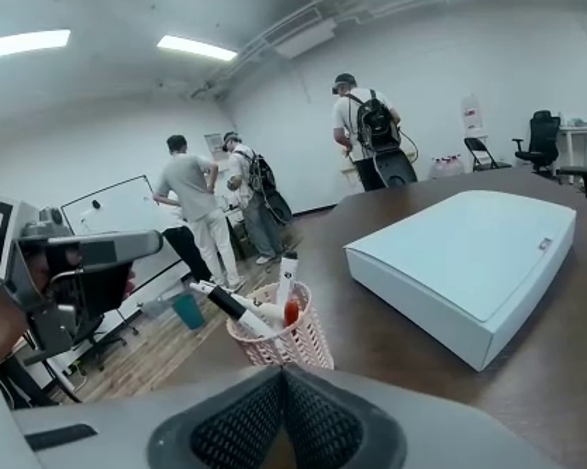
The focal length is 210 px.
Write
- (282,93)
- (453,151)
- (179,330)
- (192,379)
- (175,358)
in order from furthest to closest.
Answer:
(282,93) > (453,151) > (179,330) > (175,358) > (192,379)

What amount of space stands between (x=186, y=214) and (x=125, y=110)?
2.56 m

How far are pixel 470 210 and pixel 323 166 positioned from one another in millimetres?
3891

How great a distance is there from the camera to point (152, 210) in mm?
2928

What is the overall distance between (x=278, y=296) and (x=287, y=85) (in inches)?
178.66

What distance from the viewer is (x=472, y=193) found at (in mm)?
372

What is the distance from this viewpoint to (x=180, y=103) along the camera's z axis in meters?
3.61

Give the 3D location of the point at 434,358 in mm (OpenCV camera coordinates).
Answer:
(147, 123, 174)

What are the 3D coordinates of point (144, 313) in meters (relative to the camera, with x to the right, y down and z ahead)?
(-2.116, 1.079, 2.481)

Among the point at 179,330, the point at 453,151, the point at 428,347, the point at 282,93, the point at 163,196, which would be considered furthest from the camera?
the point at 282,93

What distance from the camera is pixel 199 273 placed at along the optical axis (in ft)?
9.03

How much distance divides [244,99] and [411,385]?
17.173 ft

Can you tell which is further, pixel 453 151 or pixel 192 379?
pixel 453 151

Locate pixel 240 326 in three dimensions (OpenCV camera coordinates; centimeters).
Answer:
(-5.4, 9.2, 19.7)

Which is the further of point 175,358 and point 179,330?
point 179,330

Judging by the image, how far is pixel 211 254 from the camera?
2.34 m

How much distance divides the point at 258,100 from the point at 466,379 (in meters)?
4.98

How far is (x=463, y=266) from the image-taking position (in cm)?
19.5

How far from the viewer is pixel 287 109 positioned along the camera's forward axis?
152.44 inches

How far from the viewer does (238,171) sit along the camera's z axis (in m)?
2.50

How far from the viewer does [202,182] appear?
6.935 feet

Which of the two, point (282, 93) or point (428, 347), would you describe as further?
point (282, 93)

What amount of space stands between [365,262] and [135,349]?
2.57 metres
